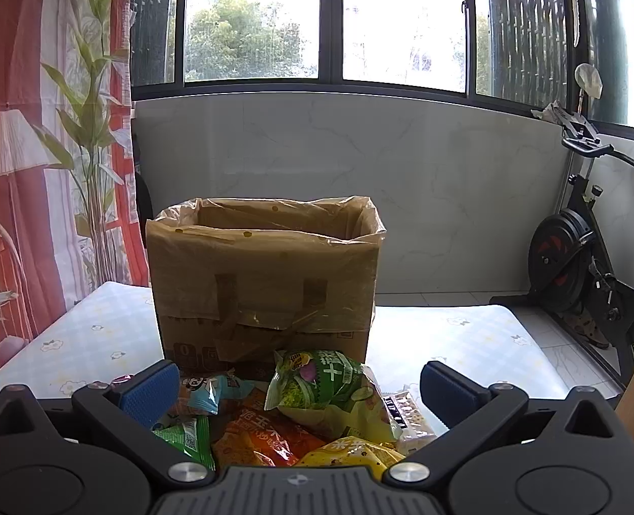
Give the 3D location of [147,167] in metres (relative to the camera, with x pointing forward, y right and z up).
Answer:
(1.625, -0.792, 0.435)

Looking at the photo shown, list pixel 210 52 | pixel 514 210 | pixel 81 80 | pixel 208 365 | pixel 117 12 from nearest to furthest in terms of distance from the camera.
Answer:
pixel 208 365, pixel 81 80, pixel 117 12, pixel 210 52, pixel 514 210

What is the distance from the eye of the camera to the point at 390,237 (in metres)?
1.832

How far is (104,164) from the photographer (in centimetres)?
83.2

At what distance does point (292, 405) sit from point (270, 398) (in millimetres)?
25

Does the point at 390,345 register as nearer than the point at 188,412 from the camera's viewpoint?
No

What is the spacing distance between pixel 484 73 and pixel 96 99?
1.841 m

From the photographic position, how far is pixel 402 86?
67.24 inches

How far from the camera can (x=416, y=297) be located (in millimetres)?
1892

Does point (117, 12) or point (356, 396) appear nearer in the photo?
point (356, 396)

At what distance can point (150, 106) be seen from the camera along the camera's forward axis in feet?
5.006

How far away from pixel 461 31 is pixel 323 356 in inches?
75.75

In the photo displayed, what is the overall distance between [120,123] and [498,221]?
178.3 cm

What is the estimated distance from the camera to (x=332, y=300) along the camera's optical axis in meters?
0.458

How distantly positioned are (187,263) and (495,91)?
197.0 centimetres

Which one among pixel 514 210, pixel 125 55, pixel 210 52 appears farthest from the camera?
pixel 514 210

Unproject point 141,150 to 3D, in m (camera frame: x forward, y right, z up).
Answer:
(1.595, -0.819, 0.513)

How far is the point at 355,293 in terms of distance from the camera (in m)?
0.452

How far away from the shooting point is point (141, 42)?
61.51 inches

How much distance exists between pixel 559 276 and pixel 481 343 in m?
1.265

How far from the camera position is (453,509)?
0.148 ft

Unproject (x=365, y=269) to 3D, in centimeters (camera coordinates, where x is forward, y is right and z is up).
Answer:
(44.1, 5.7, -1.4)

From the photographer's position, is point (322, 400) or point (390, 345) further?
point (390, 345)
